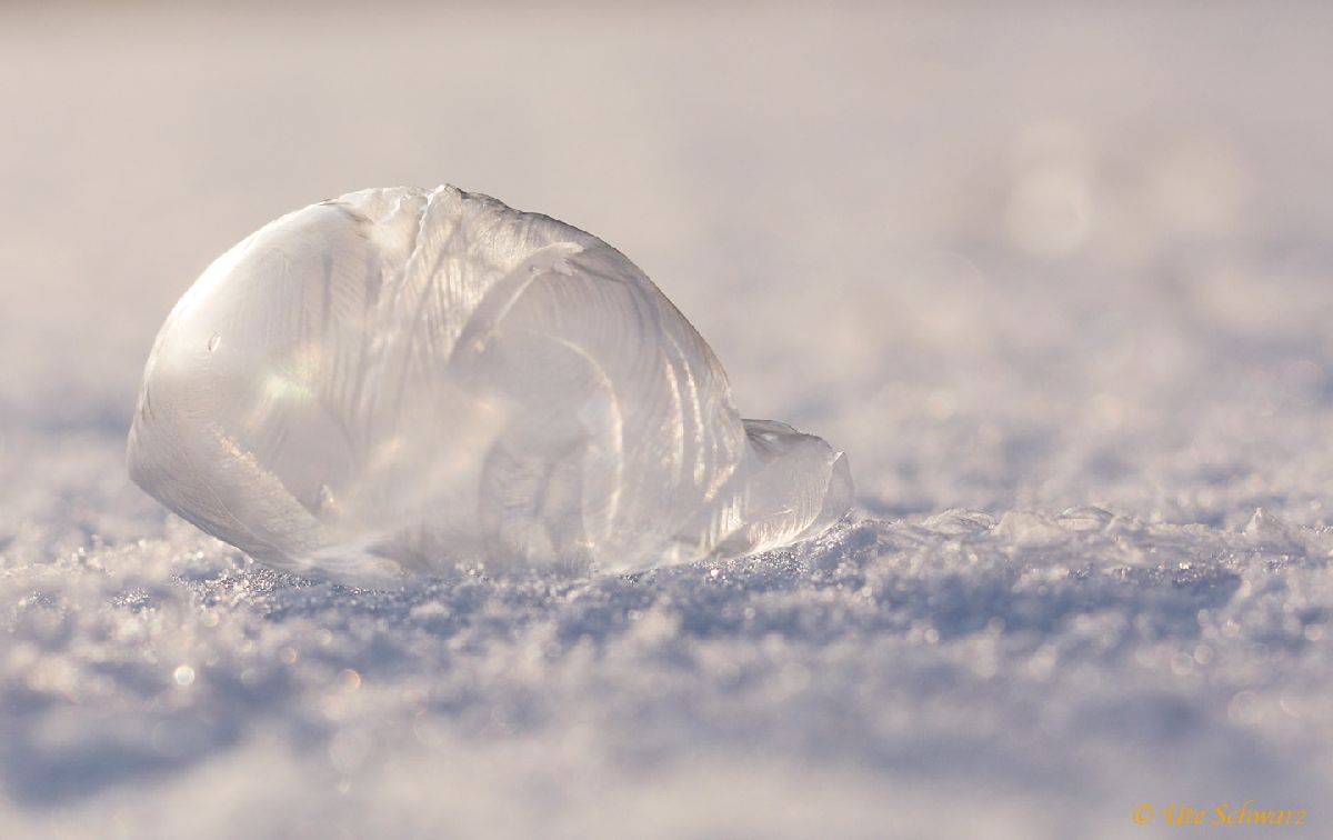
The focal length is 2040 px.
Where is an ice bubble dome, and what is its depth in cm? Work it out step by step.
Position in the image: (458, 406)
Edges: (148, 358), (847, 465)
Apparent span = √((847 - 148)² + (465 - 358)²) = 707 px
Real span ≈ 6.3 cm
Distance from the camera = focal length · real span / apparent span = 2040 · 6.3 / 707 = 18.2 cm
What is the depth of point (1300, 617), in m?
0.17
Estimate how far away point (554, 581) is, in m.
0.18
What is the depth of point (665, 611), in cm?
17.6
